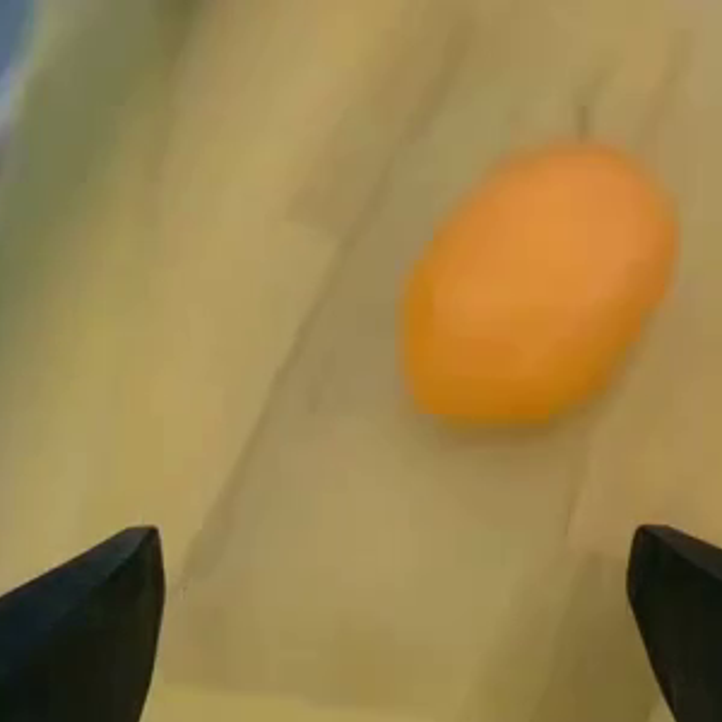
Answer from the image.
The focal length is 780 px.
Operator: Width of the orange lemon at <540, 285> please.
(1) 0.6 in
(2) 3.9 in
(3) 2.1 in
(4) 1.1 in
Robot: 3
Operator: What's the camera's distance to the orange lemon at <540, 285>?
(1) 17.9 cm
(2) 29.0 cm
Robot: 1
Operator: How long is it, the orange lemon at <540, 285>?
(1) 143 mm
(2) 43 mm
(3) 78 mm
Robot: 3
